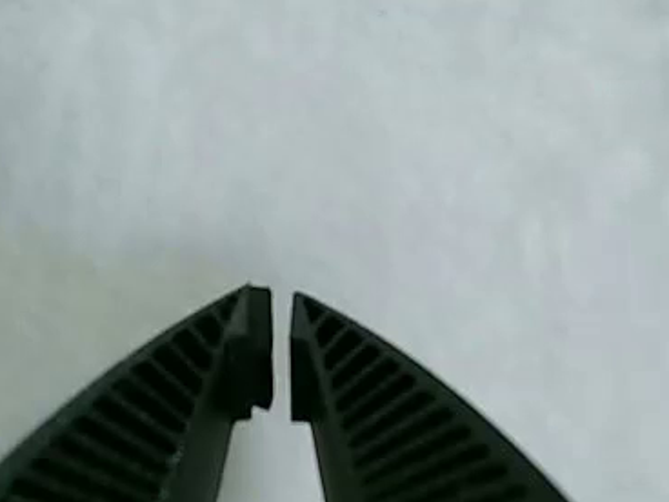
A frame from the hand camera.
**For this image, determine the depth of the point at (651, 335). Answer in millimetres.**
153

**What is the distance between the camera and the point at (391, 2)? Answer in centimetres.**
16.6

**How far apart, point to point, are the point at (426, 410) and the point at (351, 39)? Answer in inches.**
3.5

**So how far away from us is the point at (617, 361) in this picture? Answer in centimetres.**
15.3

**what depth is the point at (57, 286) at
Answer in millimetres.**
163

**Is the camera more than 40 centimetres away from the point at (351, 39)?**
no

